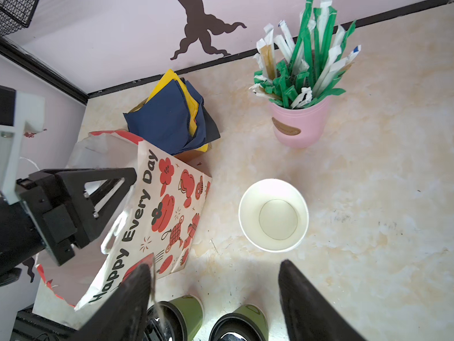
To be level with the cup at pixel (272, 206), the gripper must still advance 20.3 cm.
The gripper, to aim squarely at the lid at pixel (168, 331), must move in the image down.
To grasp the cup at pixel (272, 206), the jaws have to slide right.
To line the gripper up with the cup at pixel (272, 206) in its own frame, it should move 10.5 cm right and 13.0 cm down.
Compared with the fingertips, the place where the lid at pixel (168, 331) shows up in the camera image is lower.
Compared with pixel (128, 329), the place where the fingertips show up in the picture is higher.
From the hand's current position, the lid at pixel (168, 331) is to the left.
